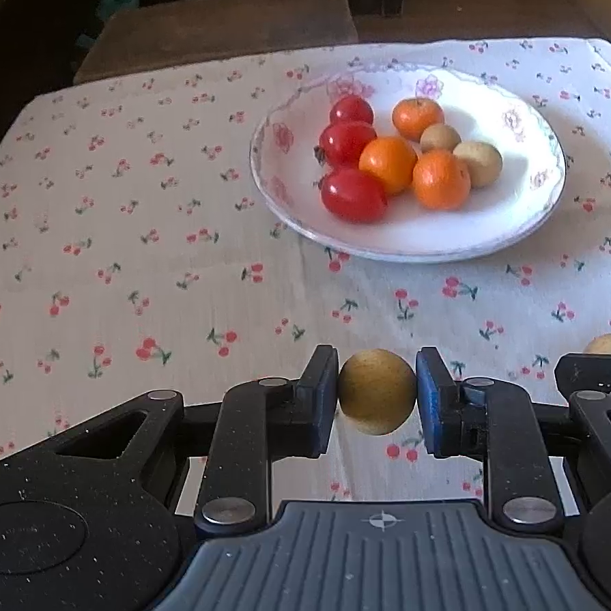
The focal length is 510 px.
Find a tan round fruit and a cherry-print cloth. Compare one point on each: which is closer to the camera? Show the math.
Tan round fruit: pixel (376, 392), depth ≈ 13.9 cm
Cherry-print cloth: pixel (110, 245), depth ≈ 27.4 cm
Compare the depths: 13.9 < 27.4
Closer to the camera: tan round fruit
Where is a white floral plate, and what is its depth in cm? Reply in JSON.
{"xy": [528, 218], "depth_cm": 26.6}
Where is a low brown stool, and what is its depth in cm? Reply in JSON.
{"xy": [219, 26], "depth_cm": 46.2}
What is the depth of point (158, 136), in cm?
35.0
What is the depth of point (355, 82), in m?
0.350
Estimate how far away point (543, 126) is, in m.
0.310
